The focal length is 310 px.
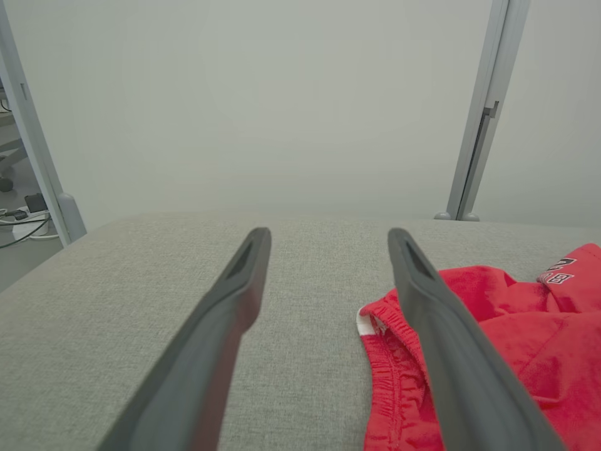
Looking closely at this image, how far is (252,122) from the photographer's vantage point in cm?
68.6

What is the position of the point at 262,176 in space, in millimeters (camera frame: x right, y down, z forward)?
(-88, -116, 746)

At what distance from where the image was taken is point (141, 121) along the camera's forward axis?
2.378 ft

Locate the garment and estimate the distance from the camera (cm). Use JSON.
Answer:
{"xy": [564, 339], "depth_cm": 16.9}

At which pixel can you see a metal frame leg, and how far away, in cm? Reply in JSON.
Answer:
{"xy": [26, 126], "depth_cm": 79.1}

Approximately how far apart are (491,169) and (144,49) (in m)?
0.792

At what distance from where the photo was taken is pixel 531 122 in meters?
0.589

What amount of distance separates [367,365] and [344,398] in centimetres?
3.0

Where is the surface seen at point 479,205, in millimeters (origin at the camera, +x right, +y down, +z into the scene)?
(438, -49, 699)

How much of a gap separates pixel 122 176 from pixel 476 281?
831 mm

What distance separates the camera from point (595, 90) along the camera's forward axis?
537mm

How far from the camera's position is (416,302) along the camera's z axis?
0.253ft

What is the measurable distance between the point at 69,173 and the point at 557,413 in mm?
1012

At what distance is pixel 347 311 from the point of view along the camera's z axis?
26.9 cm

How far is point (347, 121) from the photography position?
2.138 ft

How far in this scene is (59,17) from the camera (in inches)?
25.32

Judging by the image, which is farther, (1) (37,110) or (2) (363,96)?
(1) (37,110)

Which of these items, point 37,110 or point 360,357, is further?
point 37,110

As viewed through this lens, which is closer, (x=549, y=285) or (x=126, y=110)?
(x=549, y=285)
